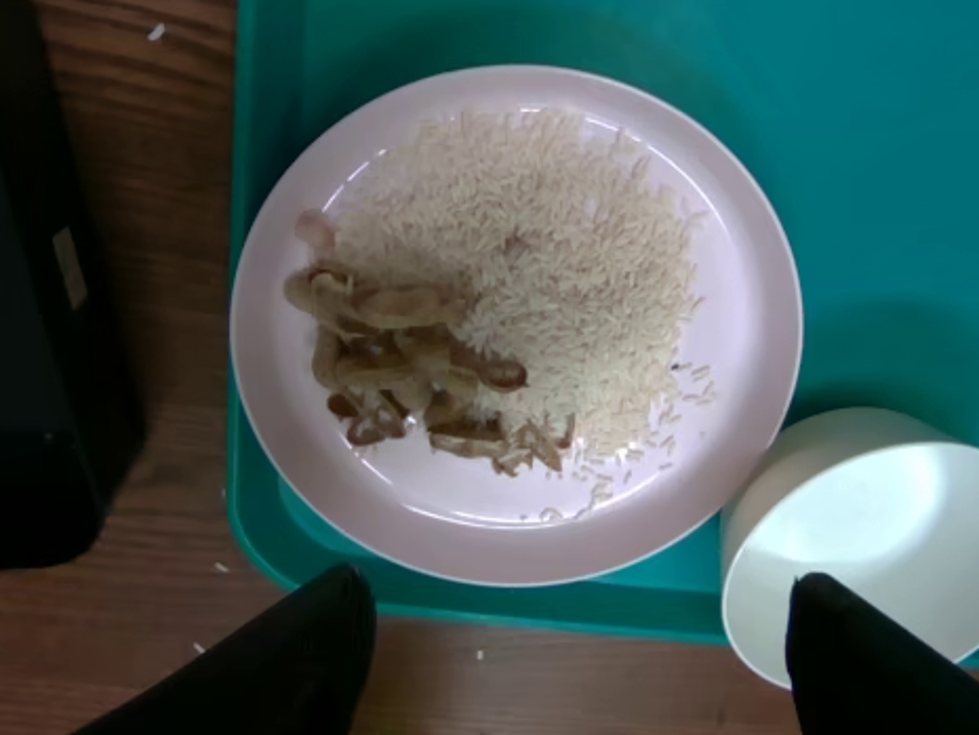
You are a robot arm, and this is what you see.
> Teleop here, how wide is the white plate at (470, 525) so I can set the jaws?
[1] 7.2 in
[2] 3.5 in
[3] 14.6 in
1
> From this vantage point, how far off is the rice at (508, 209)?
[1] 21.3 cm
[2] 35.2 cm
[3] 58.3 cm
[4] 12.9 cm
1
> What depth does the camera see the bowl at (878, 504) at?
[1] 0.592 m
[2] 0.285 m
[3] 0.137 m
2
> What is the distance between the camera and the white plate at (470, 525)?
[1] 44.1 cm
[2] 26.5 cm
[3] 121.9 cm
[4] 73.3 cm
2
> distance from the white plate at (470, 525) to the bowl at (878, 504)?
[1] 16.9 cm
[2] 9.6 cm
1
